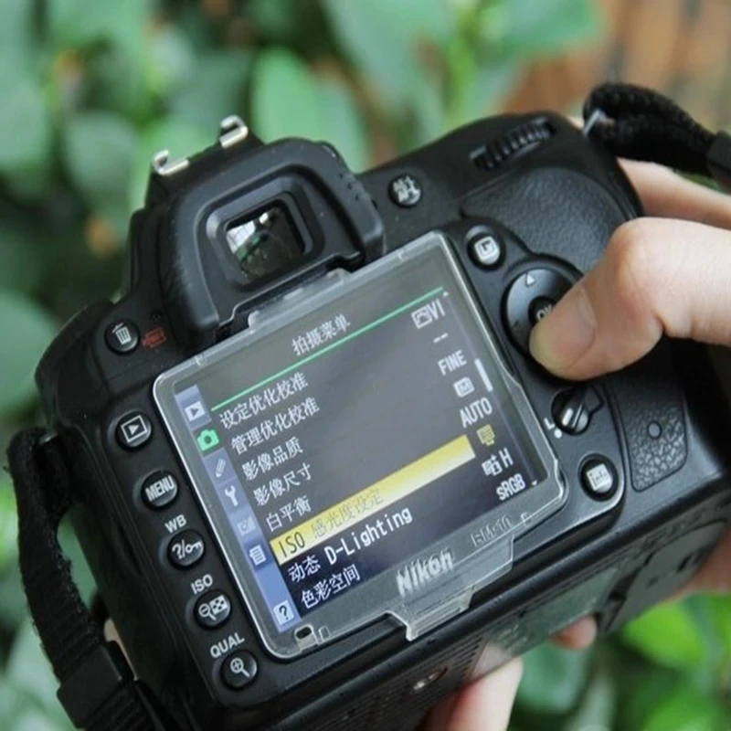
Depth reading at point (387,8)?
Answer: From the viewpoint of this photo, point (387,8) is 20.7 in away.
quick q: the camera screen protector at (363,452) under 8 in from the cam?
Answer: No
How far from the camera screen protector at (363,452) is point (405,575)?
Answer: The distance from point (405,575) to the camera screen protector at (363,452) is 0.9 in.
How far away does point (405,575) sit from the point where this was shot?
Answer: Relative to the camera, point (405,575) sits at a depth of 15.5 in.
Check: point (64,200) nearer than 30 in to camera?
Answer: Yes
What's the straight distance from point (618,107) over to point (387,8)?
Answer: In the real scene, point (618,107) and point (387,8) are separated by 4.3 in, point to point.
Quick one: depth of point (618,107)?
Answer: Seen from the camera, point (618,107) lies at a depth of 17.1 in.
